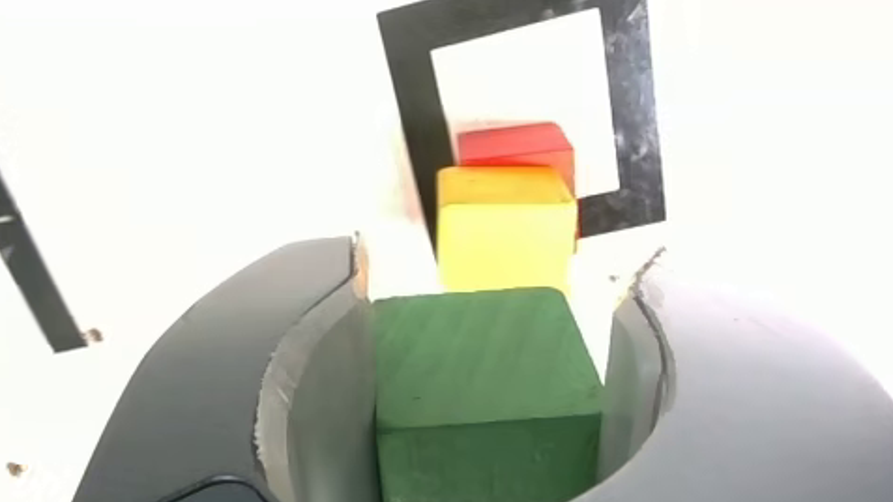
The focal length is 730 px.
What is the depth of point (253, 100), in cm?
28.8
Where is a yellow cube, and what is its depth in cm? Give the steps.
Location: (508, 220)
Endpoints: (439, 229), (575, 229)
Size in pixels = 575 - 439 = 136 px
Real size ≈ 4.2 cm
Depth = focal length · real size / size in pixels = 730 · 4.2 / 136 = 22.5 cm
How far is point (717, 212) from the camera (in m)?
0.295
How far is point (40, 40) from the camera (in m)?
0.284
